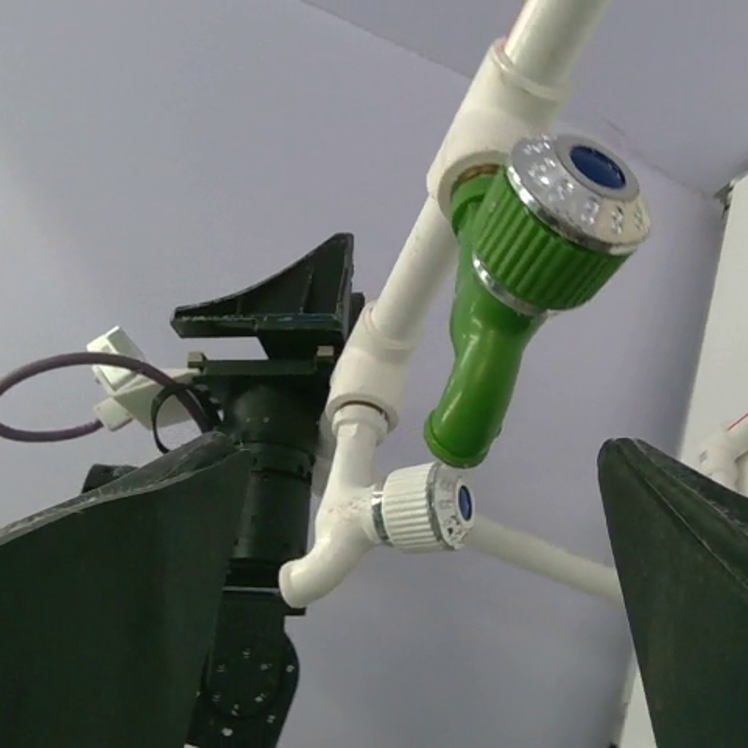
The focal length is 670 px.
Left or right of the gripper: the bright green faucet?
Right
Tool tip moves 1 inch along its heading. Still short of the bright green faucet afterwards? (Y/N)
Y
